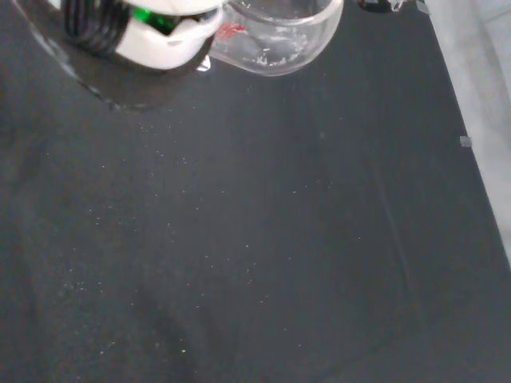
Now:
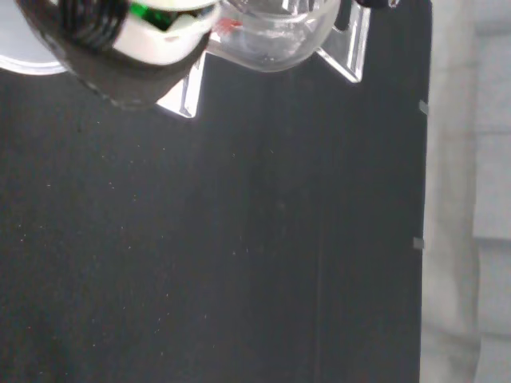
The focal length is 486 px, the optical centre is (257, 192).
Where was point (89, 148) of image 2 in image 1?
[126, 124]
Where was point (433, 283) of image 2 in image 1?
[491, 184]
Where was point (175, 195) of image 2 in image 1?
[219, 149]
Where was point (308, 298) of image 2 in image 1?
[378, 219]
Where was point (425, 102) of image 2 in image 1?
[422, 2]
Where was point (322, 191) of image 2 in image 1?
[356, 113]
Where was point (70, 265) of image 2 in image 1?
[149, 236]
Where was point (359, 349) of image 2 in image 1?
[443, 257]
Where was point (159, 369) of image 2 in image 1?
[263, 316]
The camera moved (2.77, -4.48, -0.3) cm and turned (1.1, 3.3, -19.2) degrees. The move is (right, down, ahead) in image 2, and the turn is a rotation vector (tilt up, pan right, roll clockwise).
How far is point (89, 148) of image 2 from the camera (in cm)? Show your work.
Match in image 1: (126, 124)
Lens distortion: small
Without the rotation = (126, 124) rotated by (-1.1, -3.3, 19.2) degrees = (125, 88)
Shift in y = 88 − 148 = -60 px
Pixels from centre = 88 − 192 = -104 px
Depth = (focal length × move down − pixels from centre × move ahead) ÷ shift = (486 × (-4.48) − (-104) × (-0.3)) ÷ (-60) = (-2177.28 − 31.2) ÷ (-60) = -2208.48 ÷ (-60) = 36.8 cm
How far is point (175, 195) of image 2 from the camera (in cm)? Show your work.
Match in image 1: (219, 149)
Lens distortion: small
Without the rotation = (219, 149) rotated by (-1.1, -3.3, 19.2) degrees = (206, 143)
Shift in y = 143 − 195 = -52 px
Pixels from centre = 143 − 192 = -49 px
Depth = (focal length × move down − pixels from centre × move ahead) ÷ shift = (486 × (-4.48) − (-49) × (-0.3)) ÷ (-52) = (-2177.28 − 14.7) ÷ (-52) = -2191.98 ÷ (-52) = 42.2 cm
